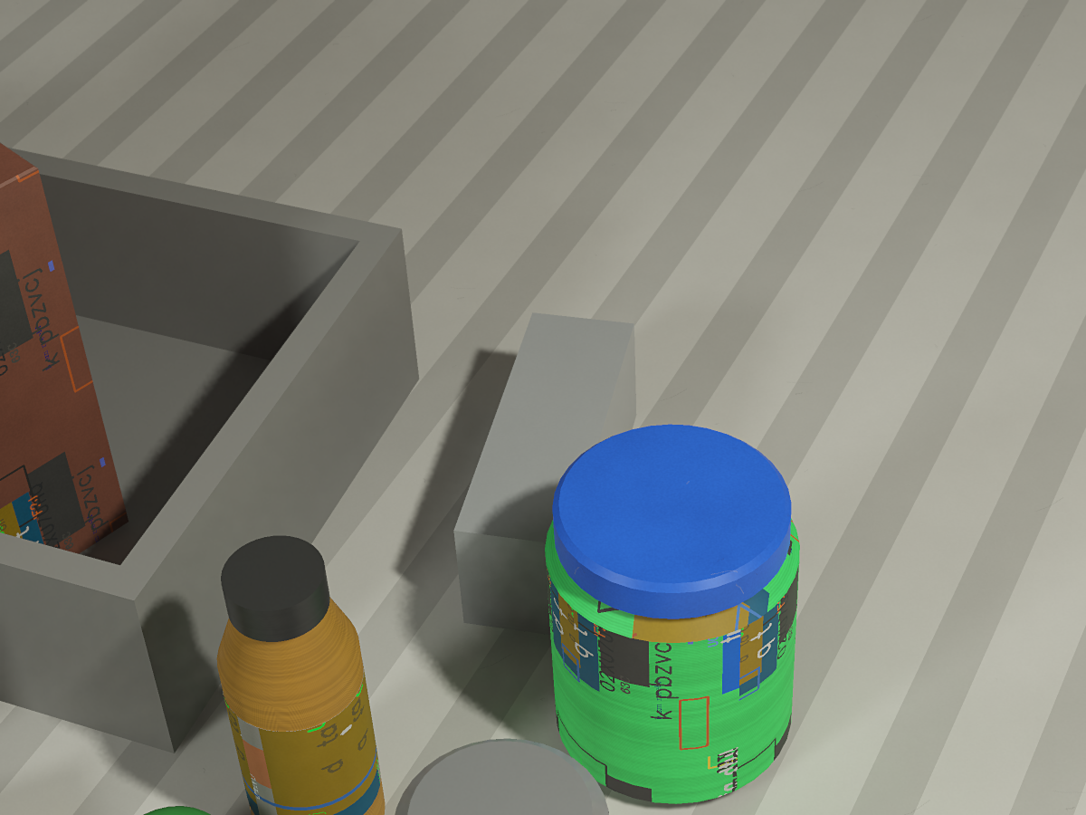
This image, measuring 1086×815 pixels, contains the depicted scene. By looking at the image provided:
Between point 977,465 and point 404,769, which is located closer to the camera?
point 404,769

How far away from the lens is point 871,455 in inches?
30.74

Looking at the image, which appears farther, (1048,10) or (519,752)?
(1048,10)

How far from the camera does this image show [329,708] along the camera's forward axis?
609mm

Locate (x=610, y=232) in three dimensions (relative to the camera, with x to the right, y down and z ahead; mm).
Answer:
(29, -76, 892)

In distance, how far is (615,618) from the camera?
0.61 m

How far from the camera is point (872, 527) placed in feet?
2.47

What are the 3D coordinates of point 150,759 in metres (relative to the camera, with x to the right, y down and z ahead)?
(-0.131, 0.117, 0.689)

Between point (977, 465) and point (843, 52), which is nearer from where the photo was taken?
point (977, 465)

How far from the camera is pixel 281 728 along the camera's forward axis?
1.997ft

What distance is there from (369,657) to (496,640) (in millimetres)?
44

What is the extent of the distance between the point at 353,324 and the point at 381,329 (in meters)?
0.03

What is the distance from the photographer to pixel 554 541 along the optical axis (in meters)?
0.64

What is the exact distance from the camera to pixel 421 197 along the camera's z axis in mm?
917

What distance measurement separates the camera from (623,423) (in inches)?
30.57

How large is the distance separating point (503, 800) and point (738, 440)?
6.92 inches

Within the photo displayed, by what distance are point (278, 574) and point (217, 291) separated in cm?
25.0
